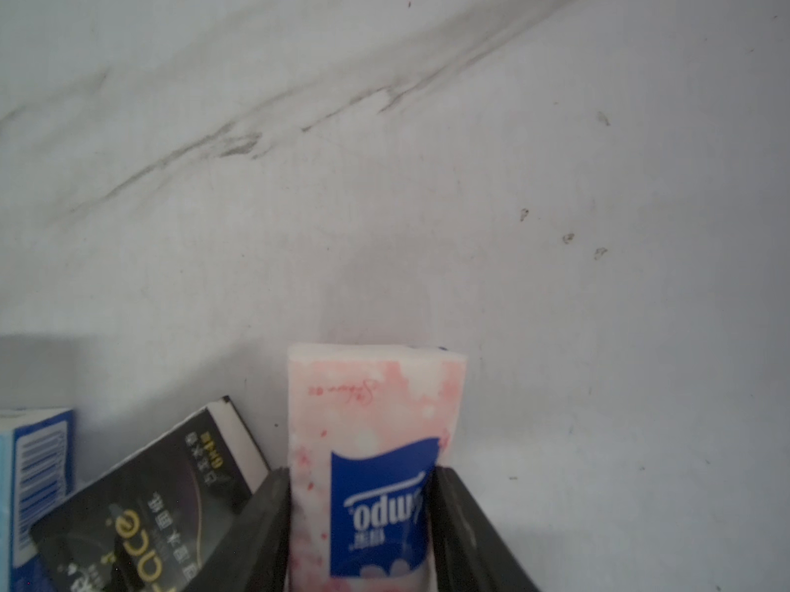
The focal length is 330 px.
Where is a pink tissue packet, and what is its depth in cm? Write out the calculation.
Position in the image: (373, 406)
Opposite edges: (289, 468), (433, 468)
Span in the image = 433 − 289 = 144 px
Physical span ≈ 3.6 cm
Distance = focal length × physical span ÷ span in the image = 330 × 3.6 ÷ 144 = 8.2 cm
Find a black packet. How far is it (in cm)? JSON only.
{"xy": [145, 508], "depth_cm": 9.7}
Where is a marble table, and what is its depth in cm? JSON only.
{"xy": [620, 307], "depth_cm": 12.1}
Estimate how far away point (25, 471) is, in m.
0.10
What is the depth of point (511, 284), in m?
0.12
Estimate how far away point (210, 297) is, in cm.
12.0
